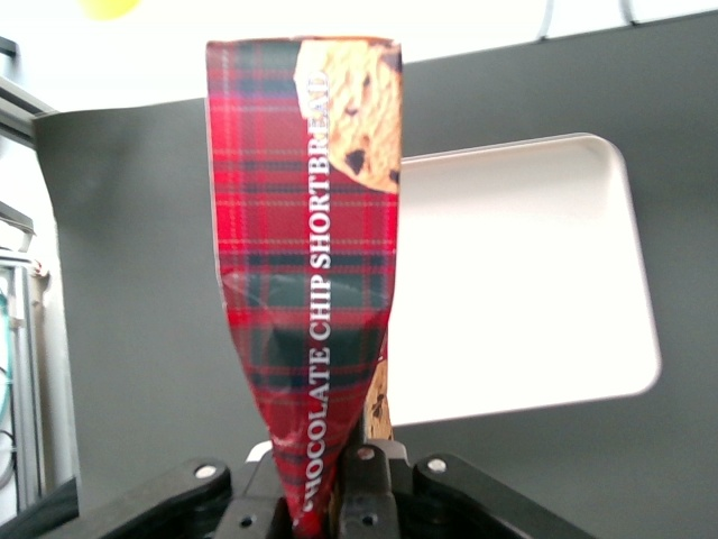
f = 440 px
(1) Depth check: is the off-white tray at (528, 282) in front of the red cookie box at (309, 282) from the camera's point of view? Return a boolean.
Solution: false
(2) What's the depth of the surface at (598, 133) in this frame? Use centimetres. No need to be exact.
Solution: ~48 cm
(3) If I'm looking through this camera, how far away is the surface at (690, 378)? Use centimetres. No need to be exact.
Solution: ~47 cm
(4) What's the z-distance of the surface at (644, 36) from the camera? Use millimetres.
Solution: ~485 mm
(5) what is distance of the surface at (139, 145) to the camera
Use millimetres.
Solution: ~508 mm
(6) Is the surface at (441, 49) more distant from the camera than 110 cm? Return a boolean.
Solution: false
